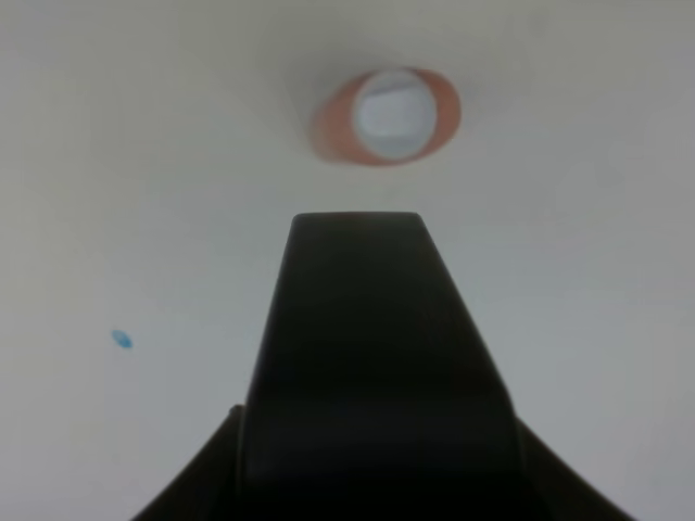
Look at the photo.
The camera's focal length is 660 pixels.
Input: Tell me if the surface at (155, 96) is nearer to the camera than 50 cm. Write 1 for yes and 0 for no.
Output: 1
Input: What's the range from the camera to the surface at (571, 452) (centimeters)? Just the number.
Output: 35.9
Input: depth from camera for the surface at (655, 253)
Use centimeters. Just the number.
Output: 33.9
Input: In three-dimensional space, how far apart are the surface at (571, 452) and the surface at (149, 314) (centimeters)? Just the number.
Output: 23.3
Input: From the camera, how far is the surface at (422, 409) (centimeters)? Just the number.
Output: 8.2
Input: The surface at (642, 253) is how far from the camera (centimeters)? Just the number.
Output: 33.8
